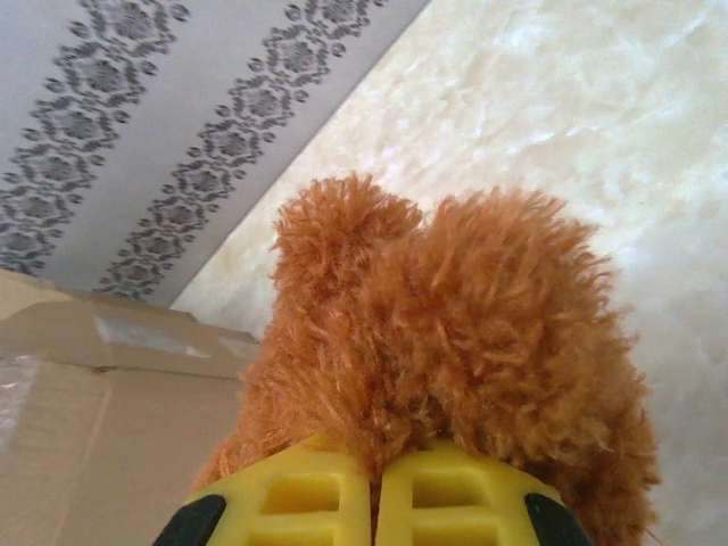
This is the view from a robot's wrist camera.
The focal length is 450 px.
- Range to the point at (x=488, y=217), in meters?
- I'd estimate 0.089 meters.
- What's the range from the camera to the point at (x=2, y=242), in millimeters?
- The depth is 503 millimeters.
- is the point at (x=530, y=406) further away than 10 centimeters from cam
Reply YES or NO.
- NO
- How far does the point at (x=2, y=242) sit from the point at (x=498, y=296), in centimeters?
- 60.9 centimeters or so.
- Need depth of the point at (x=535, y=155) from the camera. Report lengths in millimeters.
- Around 309 millimeters.
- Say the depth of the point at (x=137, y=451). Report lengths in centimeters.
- Looks like 32.2 centimeters.
